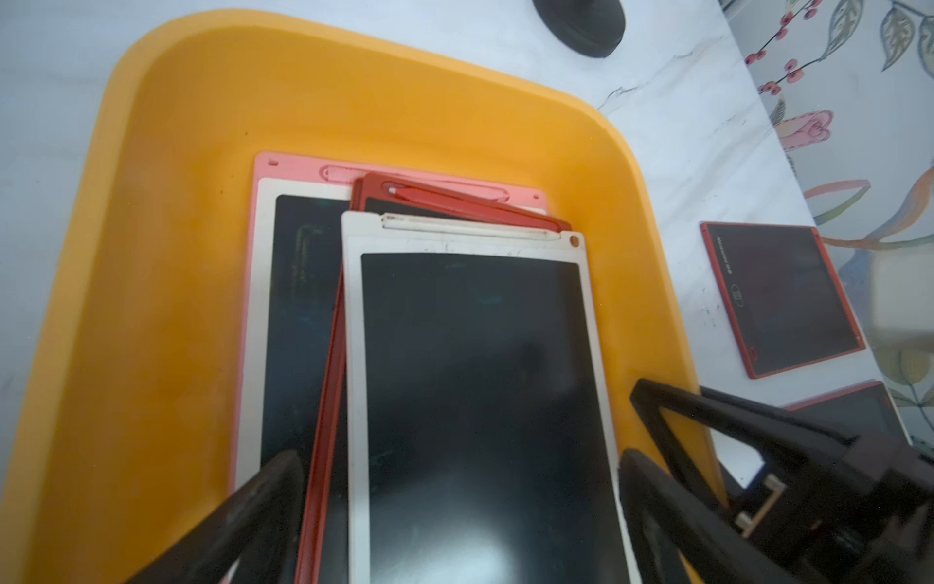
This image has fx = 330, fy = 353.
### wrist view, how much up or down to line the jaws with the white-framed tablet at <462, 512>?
66 mm down

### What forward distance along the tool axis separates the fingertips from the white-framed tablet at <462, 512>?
approx. 27 mm

